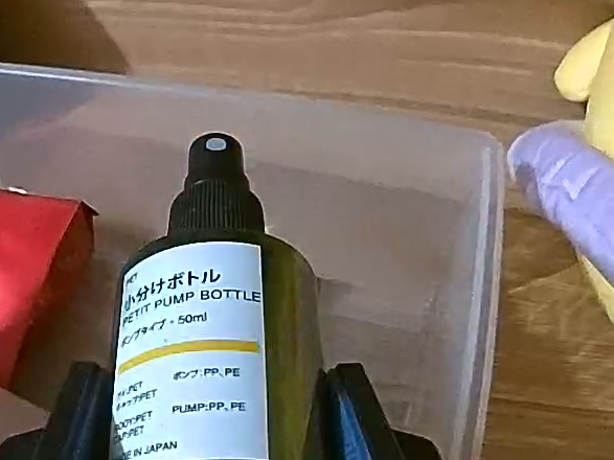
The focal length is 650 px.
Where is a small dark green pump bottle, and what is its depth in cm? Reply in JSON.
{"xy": [220, 452], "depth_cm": 8.9}
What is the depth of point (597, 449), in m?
0.171
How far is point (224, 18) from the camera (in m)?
0.303
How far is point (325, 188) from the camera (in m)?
0.200
